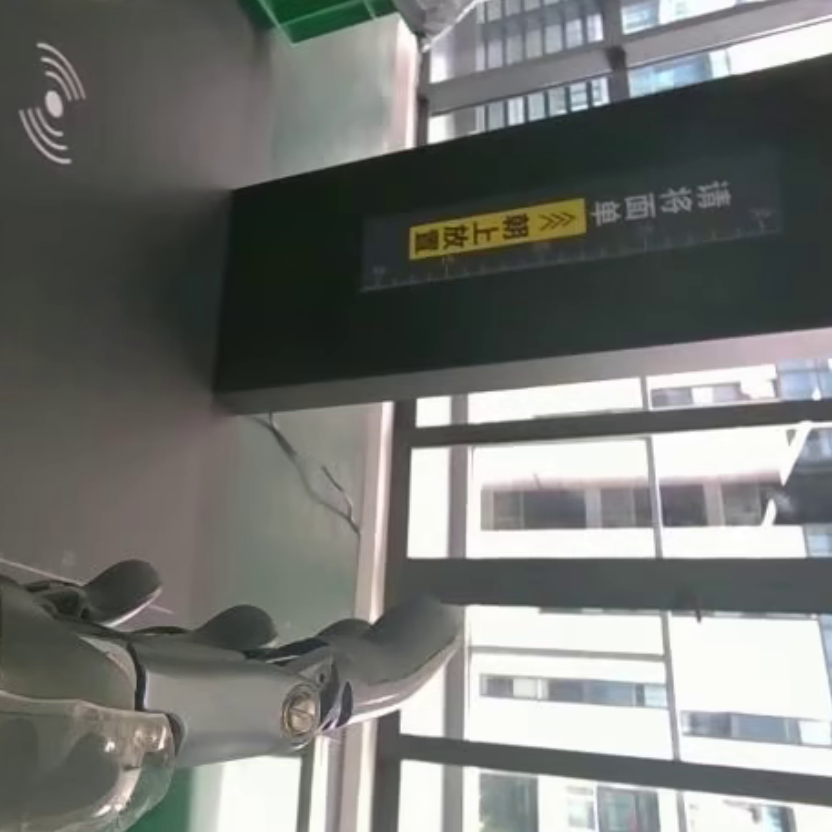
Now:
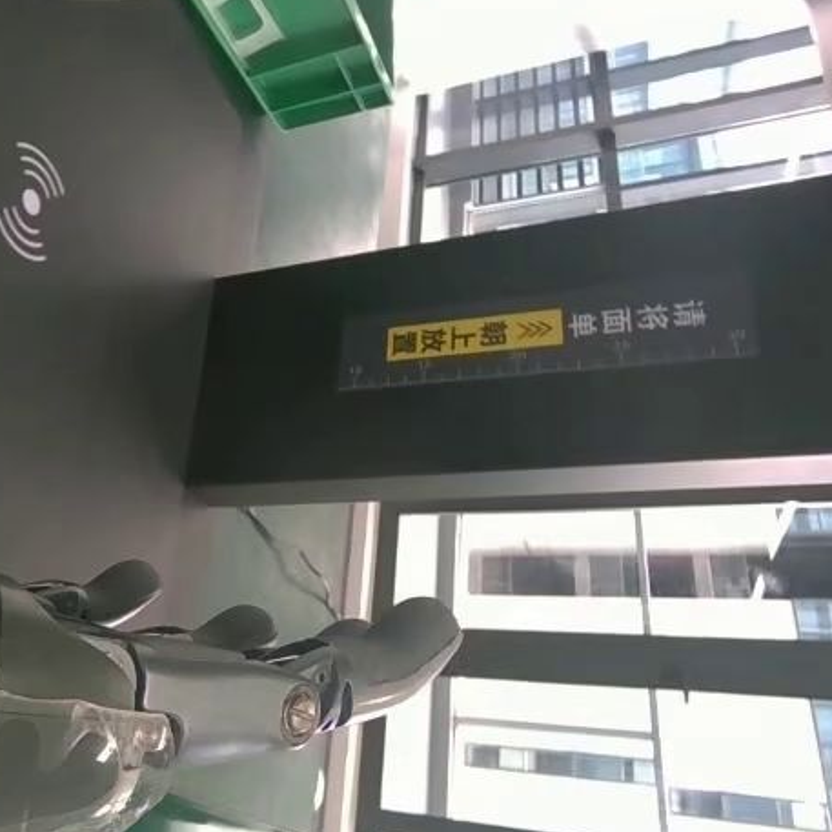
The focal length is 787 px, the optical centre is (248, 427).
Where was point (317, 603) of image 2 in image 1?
[340, 519]
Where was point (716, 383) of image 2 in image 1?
[740, 262]
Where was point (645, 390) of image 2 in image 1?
[669, 273]
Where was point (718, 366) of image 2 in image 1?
[742, 246]
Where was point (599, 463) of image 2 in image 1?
[624, 347]
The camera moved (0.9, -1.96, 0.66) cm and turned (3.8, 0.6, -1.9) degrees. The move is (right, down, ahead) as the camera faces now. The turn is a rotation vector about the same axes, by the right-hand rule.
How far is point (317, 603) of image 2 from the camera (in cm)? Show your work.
Same point in image 1: (340, 519)
Lens distortion: small
Without the rotation = (340, 519) rotated by (-3.8, -0.6, 1.9) degrees = (329, 575)
Disparity in y = 575 − 603 = -28 px
Pixels from centre = 575 − 427 = 148 px
Depth = (focal length × move down − pixels from centre × move ahead) / disparity = (787 × (-1.96) − 148 × 0.66) / (-28) = (-1542.52 − 97.68) / (-28) = -1640.2 / (-28) = 58.6 cm
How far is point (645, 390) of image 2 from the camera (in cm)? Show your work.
Same point in image 1: (669, 273)
Lens distortion: small
Without the rotation = (669, 273) rotated by (-3.8, -0.6, 1.9) degrees = (658, 341)
Disparity in y = 341 − 390 = -49 px
Pixels from centre = 341 − 427 = -86 px
Depth = (focal length × move down − pixels from centre × move ahead) / disparity = (787 × (-1.96) − (-86) × 0.66) / (-49) = (-1542.52 − (-56.76)) / (-49) = -1485.76 / (-49) = 30.3 cm
